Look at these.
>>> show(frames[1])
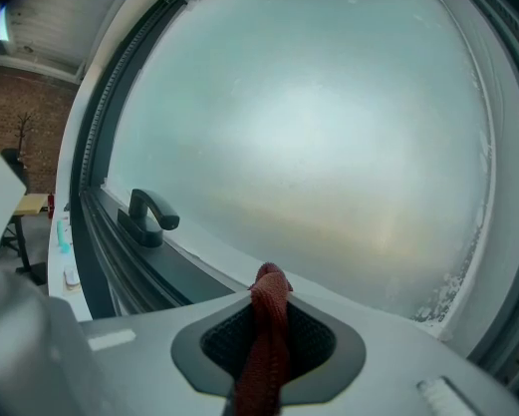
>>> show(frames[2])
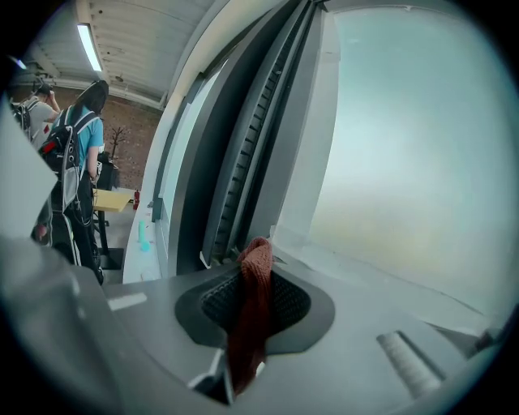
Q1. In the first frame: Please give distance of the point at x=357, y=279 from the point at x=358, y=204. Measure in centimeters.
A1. In the real scene, the point at x=357, y=279 and the point at x=358, y=204 are separated by 5.9 cm, point to point.

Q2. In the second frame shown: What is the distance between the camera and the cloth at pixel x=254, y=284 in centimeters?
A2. From where the picture was taken, the cloth at pixel x=254, y=284 is about 8.0 cm away.

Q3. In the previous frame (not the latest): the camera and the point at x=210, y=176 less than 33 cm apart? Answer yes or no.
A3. Yes.

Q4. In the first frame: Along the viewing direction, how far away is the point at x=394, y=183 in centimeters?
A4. Along the camera's viewing axis, the point at x=394, y=183 is 8.8 cm out.

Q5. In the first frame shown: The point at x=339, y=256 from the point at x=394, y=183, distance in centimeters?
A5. Going straight from the point at x=339, y=256 to the point at x=394, y=183 covers 7.1 cm.

